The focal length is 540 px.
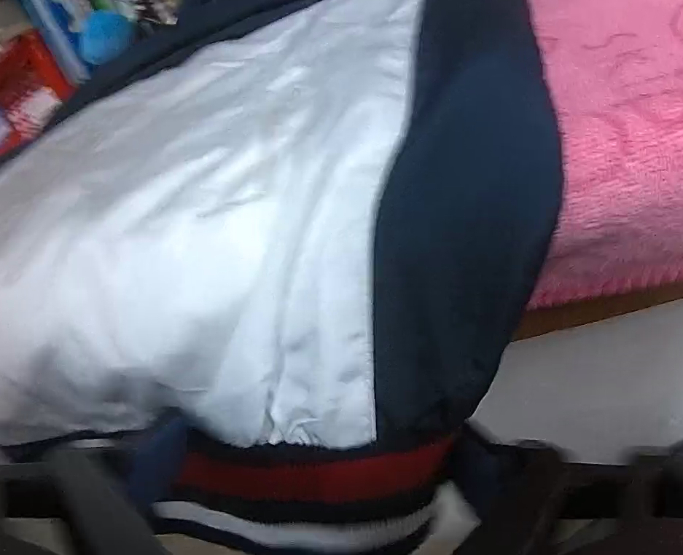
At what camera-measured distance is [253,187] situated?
125 mm

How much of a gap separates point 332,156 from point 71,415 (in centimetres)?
10.4

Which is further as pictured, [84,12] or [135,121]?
[84,12]

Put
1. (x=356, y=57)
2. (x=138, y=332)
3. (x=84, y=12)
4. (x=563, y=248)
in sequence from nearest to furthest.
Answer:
(x=563, y=248)
(x=138, y=332)
(x=356, y=57)
(x=84, y=12)

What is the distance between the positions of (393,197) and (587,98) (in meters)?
0.051

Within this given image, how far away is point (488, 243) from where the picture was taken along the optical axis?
10.2cm

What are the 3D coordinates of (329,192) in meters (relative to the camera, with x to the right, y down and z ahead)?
(-0.003, -0.018, 0.115)

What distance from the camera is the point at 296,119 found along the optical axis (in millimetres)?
138

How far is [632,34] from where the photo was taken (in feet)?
0.407

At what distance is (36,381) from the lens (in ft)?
0.459

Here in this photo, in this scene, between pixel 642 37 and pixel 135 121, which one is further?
pixel 135 121

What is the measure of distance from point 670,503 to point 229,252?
0.102 metres

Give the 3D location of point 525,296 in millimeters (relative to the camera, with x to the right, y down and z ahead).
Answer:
(36, 4, 103)

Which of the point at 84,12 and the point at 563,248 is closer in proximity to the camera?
the point at 563,248

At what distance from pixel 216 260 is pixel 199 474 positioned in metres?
0.052

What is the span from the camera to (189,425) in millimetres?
126

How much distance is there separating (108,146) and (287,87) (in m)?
0.108

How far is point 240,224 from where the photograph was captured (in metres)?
0.121

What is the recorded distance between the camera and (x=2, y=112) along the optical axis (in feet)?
2.318

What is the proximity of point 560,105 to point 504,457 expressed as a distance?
0.076 m

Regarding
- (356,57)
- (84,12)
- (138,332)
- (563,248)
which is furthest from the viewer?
(84,12)

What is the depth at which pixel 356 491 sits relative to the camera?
115mm

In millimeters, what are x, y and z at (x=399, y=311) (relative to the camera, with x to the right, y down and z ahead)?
(11, 6, 105)
